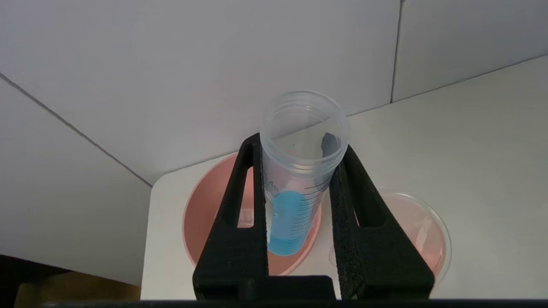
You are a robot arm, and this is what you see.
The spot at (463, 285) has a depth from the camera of 27 centimetres.
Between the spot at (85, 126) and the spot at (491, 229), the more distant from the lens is the spot at (85, 126).
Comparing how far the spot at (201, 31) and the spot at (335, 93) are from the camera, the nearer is the spot at (201, 31).
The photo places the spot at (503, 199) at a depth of 30 centimetres.
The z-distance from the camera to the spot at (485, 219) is 29 centimetres.
